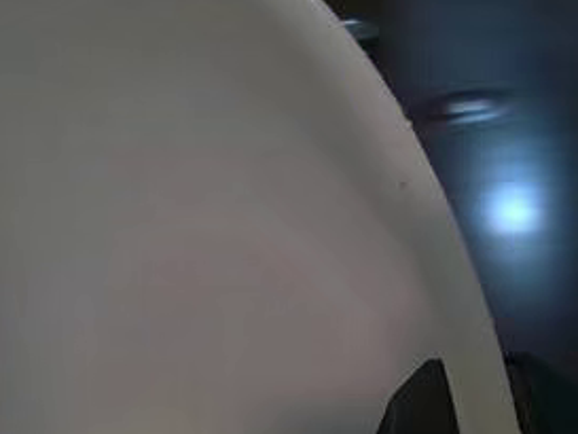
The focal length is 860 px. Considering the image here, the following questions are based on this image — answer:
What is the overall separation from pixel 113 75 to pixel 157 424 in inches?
2.16

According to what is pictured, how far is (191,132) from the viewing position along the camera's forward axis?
114mm

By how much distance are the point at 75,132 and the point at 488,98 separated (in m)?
0.352

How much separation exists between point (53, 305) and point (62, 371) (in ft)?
0.037

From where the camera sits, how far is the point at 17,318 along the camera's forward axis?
0.140 m

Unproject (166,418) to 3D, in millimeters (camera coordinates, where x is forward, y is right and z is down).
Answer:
(134, -19, 31)

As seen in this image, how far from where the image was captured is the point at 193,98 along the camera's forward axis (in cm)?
11.0

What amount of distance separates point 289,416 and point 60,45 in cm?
5.7

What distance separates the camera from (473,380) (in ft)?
0.223

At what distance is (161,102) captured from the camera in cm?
11.4

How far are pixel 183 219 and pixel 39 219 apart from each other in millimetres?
24

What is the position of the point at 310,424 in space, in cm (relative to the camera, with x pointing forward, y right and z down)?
(11.7, 0.3, 2.8)

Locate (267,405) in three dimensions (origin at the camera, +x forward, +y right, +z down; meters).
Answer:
(0.122, -0.003, 0.027)

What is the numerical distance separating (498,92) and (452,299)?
40.0 centimetres

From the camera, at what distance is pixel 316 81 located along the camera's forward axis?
0.074 metres

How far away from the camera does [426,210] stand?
0.069 m

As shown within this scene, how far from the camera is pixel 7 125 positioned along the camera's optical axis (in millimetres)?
125

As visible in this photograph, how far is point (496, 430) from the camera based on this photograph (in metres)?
0.067
